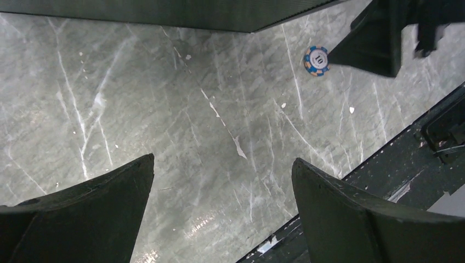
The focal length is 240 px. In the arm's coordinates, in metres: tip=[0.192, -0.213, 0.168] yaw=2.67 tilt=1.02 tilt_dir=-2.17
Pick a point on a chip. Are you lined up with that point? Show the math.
Chip: pixel (315, 57)
Where the gripper would land if lowered vertically: (202, 161)
Error right in the image ≈ 0.153 m
Error up in the image ≈ 0.145 m
Image right, in the arm's axes = (cos(yaw), sin(yaw)) = (cos(2.67), sin(2.67)) = (-0.891, 0.454)
Image up, in the arm's axes = (-sin(yaw), cos(yaw)) = (-0.454, -0.891)
Move = error right × image right + error up × image up = 0.153 × (-0.891, 0.454) + 0.145 × (-0.454, -0.891) = (-0.202, -0.060) m
Goal = tip + move = (0.192, -0.213) + (-0.202, -0.060) = (-0.010, -0.273) m
Length of the move = √((-0.202)² + (-0.060)²) = 0.211 m
Lined up (within 0.02 m)? 0.211 ≥ 0.02, so no
